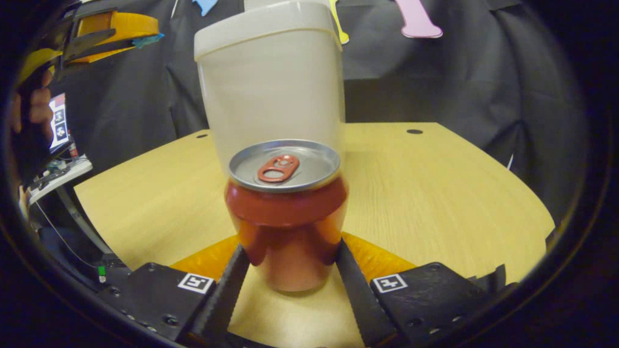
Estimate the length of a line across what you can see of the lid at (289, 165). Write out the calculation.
Physical size: about 5.3 cm
Endpoints: (229, 165), (338, 165)
Size in pixels = 338 - 229 = 109 px
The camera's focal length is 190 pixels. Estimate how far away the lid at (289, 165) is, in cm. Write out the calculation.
Distance from the camera = focal length * physical size / size in pixels = 190 * 5.3 / 109 = 9.2 cm
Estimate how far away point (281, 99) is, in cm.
20.7
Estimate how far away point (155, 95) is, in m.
0.912
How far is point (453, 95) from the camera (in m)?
0.501
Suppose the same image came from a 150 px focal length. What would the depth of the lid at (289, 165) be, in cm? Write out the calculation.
Distance from the camera = focal length * physical size / size in pixels = 150 * 5.3 / 109 = 7.3 cm
